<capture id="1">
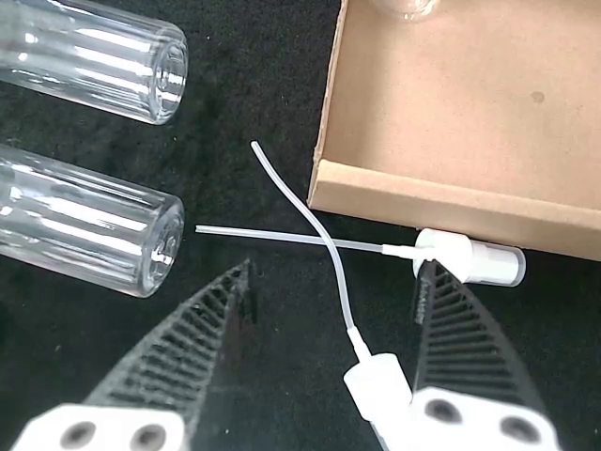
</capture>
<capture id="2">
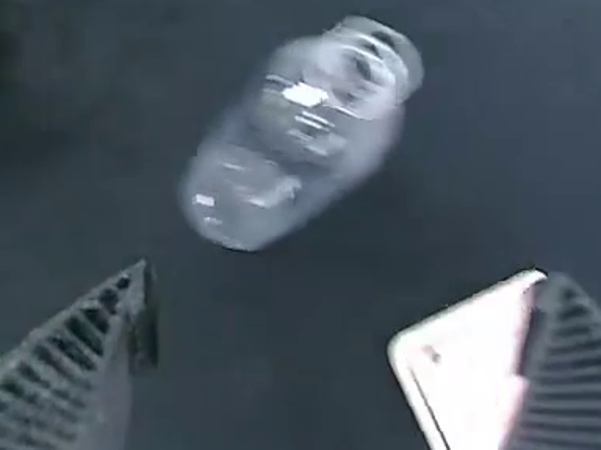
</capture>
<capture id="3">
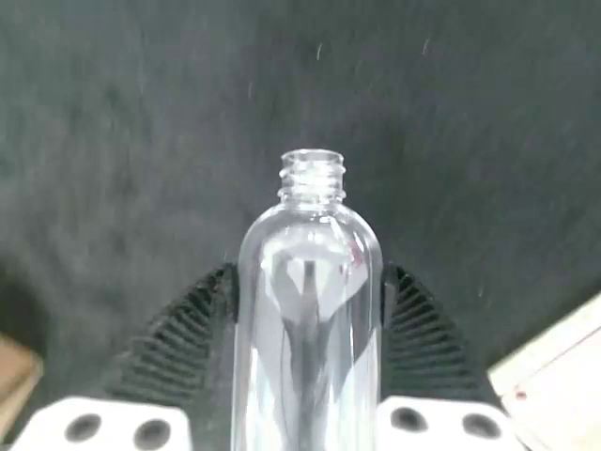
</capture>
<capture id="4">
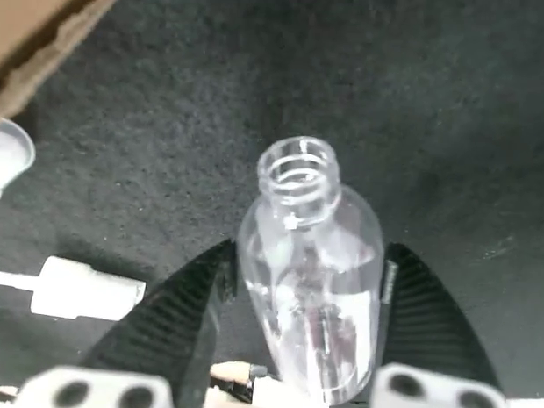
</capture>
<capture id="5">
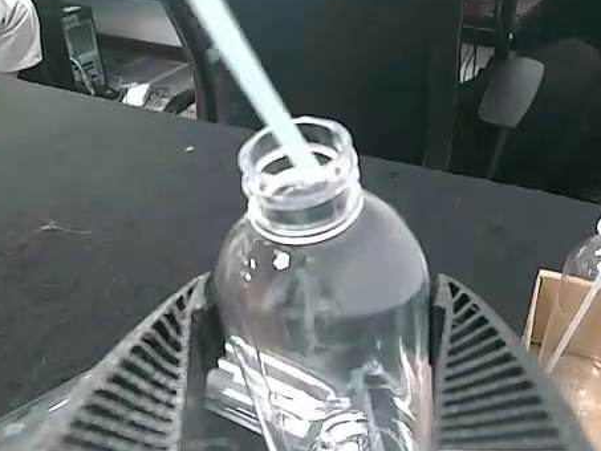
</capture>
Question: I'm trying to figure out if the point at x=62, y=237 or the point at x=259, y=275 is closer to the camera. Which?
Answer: The point at x=259, y=275

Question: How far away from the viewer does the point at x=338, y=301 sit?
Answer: ~11.0 cm

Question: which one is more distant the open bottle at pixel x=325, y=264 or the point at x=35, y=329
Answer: The point at x=35, y=329

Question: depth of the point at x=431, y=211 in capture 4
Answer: ~13.3 cm

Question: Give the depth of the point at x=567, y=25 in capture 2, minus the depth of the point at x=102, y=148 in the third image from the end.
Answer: 18.1 cm

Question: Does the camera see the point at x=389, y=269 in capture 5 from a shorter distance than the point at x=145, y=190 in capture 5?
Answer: Yes

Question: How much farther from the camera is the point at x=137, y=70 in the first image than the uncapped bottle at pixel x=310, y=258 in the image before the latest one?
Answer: 5.3 cm

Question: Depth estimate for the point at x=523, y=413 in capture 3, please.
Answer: ~16.8 cm

